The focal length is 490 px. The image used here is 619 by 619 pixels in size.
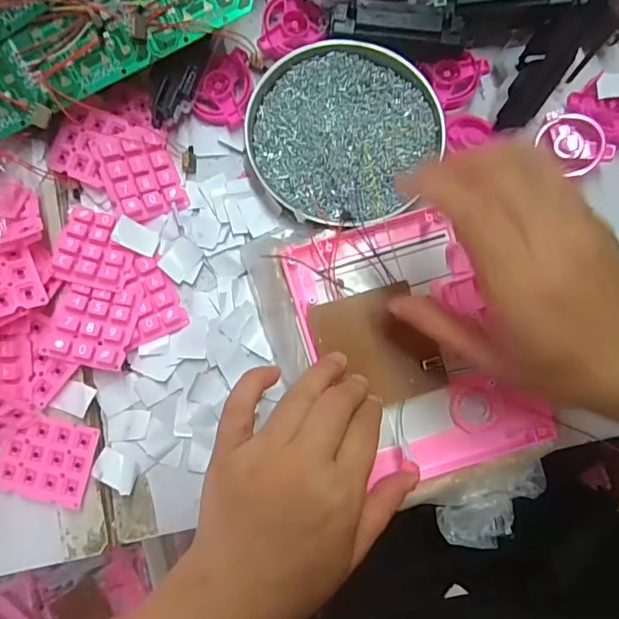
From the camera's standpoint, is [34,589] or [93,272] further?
[34,589]

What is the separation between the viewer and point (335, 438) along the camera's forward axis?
9.73 inches

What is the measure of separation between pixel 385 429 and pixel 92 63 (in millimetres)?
300

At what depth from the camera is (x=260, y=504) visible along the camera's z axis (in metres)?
0.233

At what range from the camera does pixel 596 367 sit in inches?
8.20

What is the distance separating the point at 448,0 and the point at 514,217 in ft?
0.778

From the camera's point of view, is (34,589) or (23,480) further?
(34,589)

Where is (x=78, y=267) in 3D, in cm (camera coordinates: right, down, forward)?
(-15.1, -2.7, 32.3)

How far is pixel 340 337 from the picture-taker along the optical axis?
12.30 inches

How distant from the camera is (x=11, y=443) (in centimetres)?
31.8

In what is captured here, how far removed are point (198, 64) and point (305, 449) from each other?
0.274 meters

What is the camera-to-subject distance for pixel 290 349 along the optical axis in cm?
32.3

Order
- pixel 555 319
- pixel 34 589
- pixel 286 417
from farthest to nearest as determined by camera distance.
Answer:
pixel 34 589 → pixel 286 417 → pixel 555 319

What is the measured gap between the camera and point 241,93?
35.7 cm

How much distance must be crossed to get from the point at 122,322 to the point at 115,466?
3.74 inches

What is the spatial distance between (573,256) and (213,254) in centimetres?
23.1

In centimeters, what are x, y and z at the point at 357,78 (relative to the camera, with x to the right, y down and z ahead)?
(3.6, -17.2, 36.6)

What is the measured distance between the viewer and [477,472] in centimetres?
30.7

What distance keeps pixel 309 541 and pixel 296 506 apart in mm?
17

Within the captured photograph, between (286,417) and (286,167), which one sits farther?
(286,167)

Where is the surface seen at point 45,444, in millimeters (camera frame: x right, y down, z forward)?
(-170, 87, 318)

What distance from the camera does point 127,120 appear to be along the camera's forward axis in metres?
0.354

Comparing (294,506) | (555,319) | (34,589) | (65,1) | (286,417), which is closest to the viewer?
(555,319)
